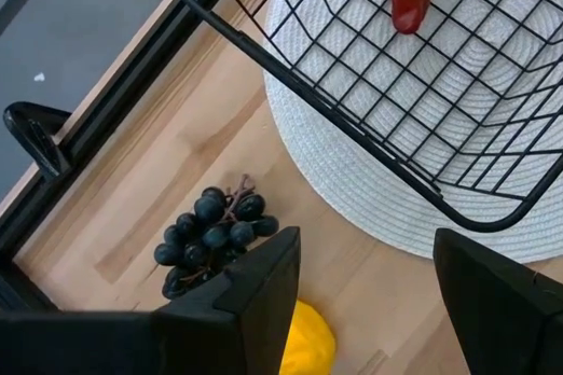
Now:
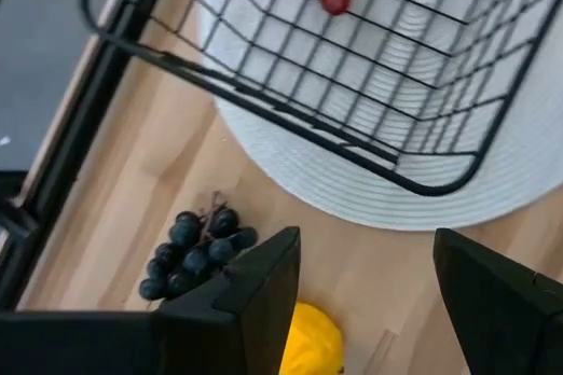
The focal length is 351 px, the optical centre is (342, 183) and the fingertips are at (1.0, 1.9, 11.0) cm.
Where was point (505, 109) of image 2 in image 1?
out of view
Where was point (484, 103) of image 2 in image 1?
[540, 153]
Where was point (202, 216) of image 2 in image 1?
[228, 195]
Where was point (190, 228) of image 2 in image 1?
[216, 205]
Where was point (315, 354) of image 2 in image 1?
[309, 356]
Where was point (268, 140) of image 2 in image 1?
[307, 137]
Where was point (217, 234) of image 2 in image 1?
[240, 216]
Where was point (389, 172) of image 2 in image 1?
[435, 197]
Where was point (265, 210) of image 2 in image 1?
[289, 204]
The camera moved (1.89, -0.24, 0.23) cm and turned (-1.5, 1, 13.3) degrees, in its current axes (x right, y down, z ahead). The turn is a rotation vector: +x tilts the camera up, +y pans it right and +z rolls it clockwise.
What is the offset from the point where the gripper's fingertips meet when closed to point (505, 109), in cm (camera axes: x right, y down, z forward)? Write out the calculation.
Same point in image 1: out of view, so can't triangulate
Estimated depth: about 15.8 cm
Right of the camera = (x - centre x) * depth / focal length = (505 - 342) * 15.8 / 351 = 7.3 cm
Down from the camera = (y - centre y) * depth / focal length = (109 - 183) * 15.8 / 351 = -3.3 cm
Offset = (right, down, depth) - fingertips = (7.3, -3.3, 15.8) - (1.0, 1.9, 11.0) = (6.3, -5.2, 4.8) cm
Would the fingertips close on that exact spot? no
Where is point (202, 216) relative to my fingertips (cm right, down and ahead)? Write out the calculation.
Same point in image 1: (228, 195)
Lens distortion: small
With the camera's turn undone = (228, 195) rotated by (1.5, -1, -13.3) degrees = (226, 213)
Disparity in x = 226 - 202 = 24 px
Pixels from centre = 226 - 342 = -116 px
Depth = (focal length * move right - pixels from centre * move ahead) / disparity = (351 * 1.89 - (-116) * 0.23) / 24 = (663.39 - (-26.68)) / 24 = 690.07 / 24 = 28.8 cm
Right of the camera = (x - centre x) * depth / focal length = (202 - 342) * 28.8 / 351 = -11.5 cm
Down from the camera = (y - centre y) * depth / focal length = (216 - 183) * 28.8 / 351 = 2.7 cm
Offset = (right, down, depth) - fingertips = (-11.5, 2.7, 28.8) - (1.0, 1.9, 11.0) = (-12.5, 0.8, 17.8) cm
Would the fingertips close on that exact spot? no
